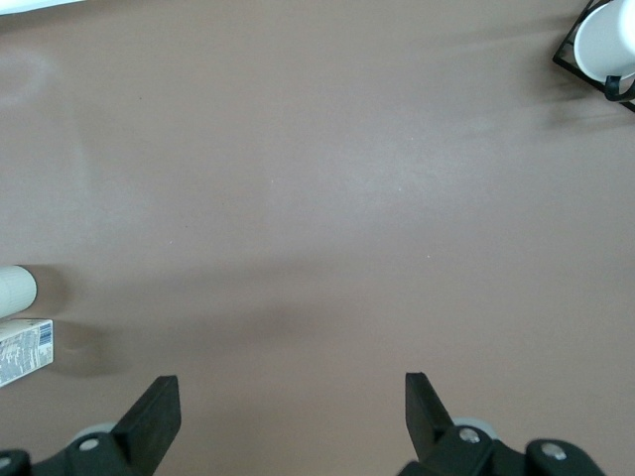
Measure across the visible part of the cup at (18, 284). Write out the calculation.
Real size ≈ 7.3 cm
Edges: (18, 266), (18, 312)
Apparent size = 312 - 266 = 46 px
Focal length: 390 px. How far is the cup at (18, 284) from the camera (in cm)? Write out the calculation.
Depth = focal length * real size / apparent size = 390 * 7.3 / 46 = 61.9 cm
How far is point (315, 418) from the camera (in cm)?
61.7
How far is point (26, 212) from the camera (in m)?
0.618
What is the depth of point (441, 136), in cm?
57.7
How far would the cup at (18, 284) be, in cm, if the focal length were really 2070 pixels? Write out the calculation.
Depth = focal length * real size / apparent size = 2070 * 7.3 / 46 = 328.5 cm
